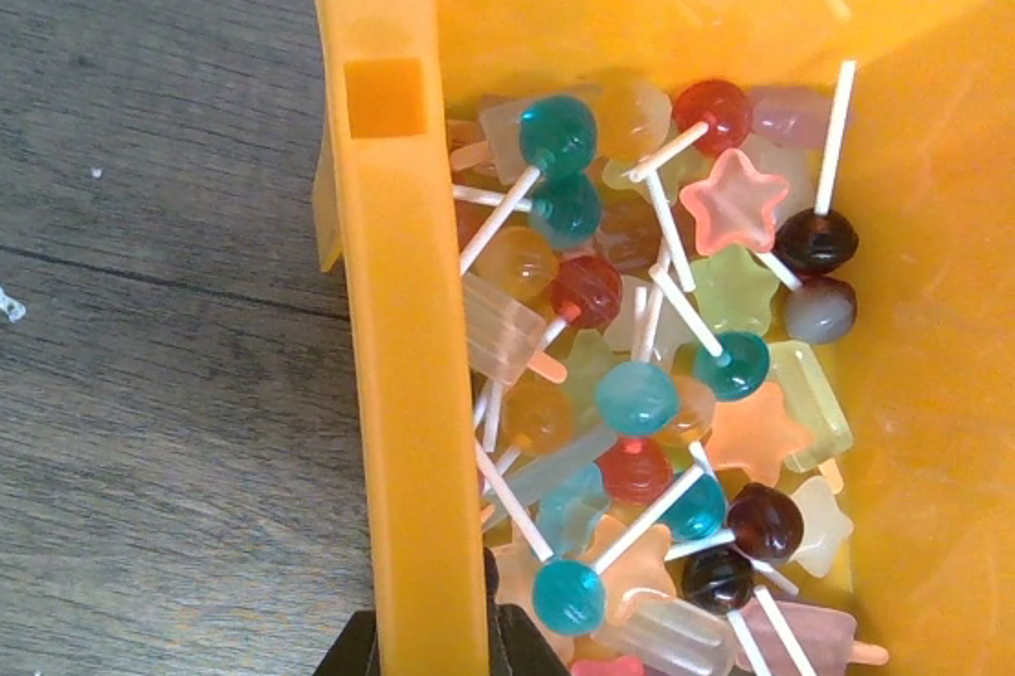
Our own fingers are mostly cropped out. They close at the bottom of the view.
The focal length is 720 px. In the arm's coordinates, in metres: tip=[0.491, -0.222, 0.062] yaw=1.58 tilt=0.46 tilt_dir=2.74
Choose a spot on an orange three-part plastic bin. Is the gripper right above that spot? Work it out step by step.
Orange three-part plastic bin: at (483, 21)
Spot straight below the gripper: (439, 648)
Gap right in the image ~ 0.012 m
Gap up in the image ~ 0.093 m
Image right, in the arm's axes = (cos(yaw), sin(yaw)) = (cos(1.58), sin(1.58)) = (-0.009, 1.000)
Image up, in the arm's axes = (-sin(yaw), cos(yaw)) = (-1.000, -0.009)
Move = gap right * image right + gap up * image up = 0.012 * (-0.009, 1.000) + 0.093 * (-1.000, -0.009) = (-0.093, 0.011) m
New position = tip + move = (0.491, -0.222) + (-0.093, 0.011) = (0.398, -0.211) m
Length of the move = sqrt((-0.093)**2 + 0.011**2) = 0.094 m
Lined up (within 0.02 m)? 0.094 >= 0.02, so no
